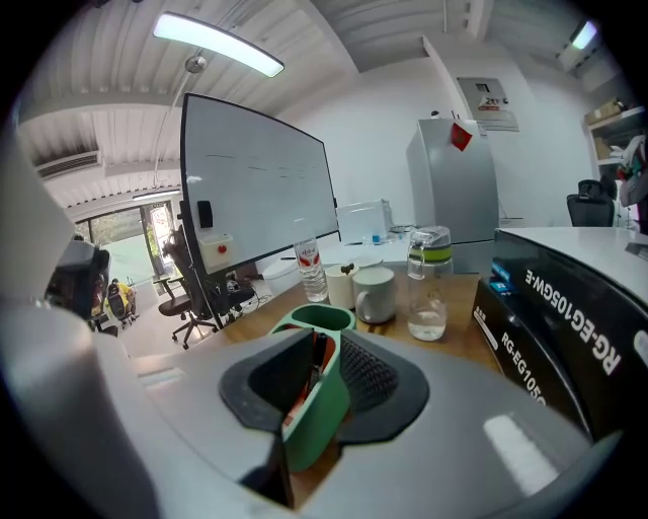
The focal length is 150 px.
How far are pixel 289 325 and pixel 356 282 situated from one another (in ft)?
0.493

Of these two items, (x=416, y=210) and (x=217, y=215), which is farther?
(x=416, y=210)

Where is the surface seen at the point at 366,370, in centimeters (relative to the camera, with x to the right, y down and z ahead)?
(2.3, 6.6, 7.5)

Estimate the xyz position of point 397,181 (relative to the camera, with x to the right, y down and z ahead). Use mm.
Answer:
(774, -816, 1465)

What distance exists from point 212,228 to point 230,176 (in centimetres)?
27.5

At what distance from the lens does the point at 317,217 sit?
4.055 ft

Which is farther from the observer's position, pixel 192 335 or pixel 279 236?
pixel 192 335

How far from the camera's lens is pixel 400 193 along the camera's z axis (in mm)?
1483

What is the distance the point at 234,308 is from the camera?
1366mm

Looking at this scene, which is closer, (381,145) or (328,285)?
(328,285)

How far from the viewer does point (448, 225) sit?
33.45 inches

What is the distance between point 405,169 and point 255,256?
5.423 feet

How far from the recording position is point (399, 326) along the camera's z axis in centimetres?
26.6

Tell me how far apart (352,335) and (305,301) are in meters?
0.365

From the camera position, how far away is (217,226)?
58.0 cm

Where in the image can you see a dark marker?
[318,353]

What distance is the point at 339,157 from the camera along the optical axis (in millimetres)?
1704

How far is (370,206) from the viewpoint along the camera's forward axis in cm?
86.8
